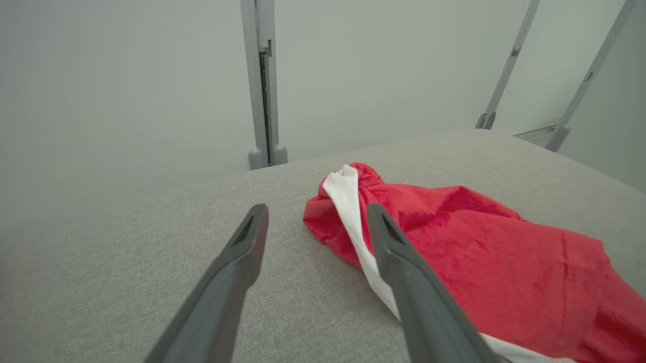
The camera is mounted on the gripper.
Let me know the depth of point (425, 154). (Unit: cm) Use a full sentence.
The distance between the lens and point (425, 154) is 43.1 cm.
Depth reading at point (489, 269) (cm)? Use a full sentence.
Measured from the camera, point (489, 269) is 18.5 cm away.
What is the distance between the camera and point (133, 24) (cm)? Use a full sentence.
The scene depth at point (133, 24) is 44.1 cm.
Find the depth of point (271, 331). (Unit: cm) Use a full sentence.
The camera sees point (271, 331) at a depth of 17.2 cm.
